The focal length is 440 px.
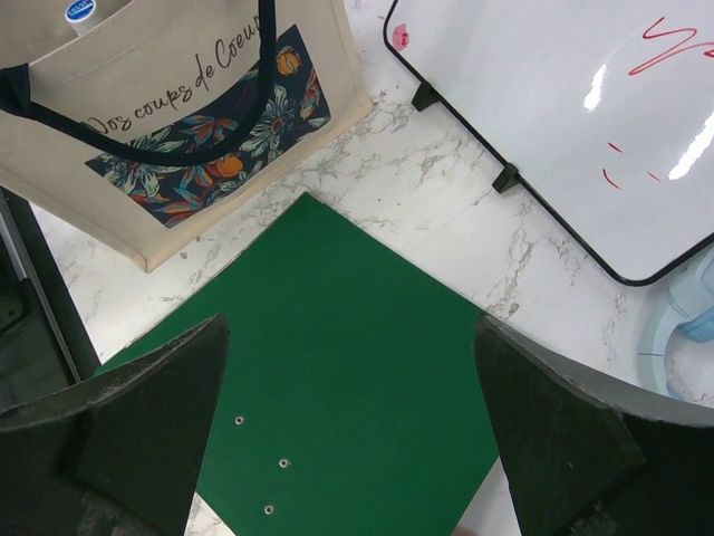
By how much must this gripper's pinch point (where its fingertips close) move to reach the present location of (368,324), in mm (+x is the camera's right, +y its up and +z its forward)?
(15, -32, 271)

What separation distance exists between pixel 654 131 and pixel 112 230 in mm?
510

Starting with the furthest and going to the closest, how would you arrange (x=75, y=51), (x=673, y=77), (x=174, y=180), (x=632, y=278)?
(x=174, y=180), (x=632, y=278), (x=673, y=77), (x=75, y=51)

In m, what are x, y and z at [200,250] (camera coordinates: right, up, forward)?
(-0.180, 0.021, 0.507)

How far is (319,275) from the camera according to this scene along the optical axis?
17.68 inches

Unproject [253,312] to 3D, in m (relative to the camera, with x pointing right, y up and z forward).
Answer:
(-0.099, -0.042, 0.425)

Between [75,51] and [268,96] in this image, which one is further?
[268,96]

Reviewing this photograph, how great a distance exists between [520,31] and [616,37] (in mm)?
89

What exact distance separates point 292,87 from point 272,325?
236 mm

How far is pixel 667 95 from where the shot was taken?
34.2 cm

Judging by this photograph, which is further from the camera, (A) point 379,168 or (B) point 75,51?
(A) point 379,168

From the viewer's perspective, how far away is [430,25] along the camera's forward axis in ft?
1.61

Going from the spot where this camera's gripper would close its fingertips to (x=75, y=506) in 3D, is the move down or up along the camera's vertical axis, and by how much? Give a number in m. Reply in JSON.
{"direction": "down", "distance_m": 0.017}

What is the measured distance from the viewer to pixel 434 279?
0.45 meters

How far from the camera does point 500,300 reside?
1.413 ft

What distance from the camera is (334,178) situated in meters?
0.51

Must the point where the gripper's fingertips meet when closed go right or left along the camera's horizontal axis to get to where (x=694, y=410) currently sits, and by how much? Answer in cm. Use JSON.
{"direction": "right", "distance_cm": 5.9}

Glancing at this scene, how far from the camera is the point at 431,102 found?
51.4 cm

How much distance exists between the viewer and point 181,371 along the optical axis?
111mm

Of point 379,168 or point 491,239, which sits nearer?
point 491,239

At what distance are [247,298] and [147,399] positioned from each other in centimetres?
34.6

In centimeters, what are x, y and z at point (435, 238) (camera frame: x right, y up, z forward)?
(8.6, 3.3, 46.5)

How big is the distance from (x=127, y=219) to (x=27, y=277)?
20.4 cm

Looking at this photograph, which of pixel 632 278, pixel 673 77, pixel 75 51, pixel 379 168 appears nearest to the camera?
pixel 75 51

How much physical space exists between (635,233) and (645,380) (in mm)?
126

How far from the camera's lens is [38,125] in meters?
0.32

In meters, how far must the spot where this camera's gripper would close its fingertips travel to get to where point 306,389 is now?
0.25
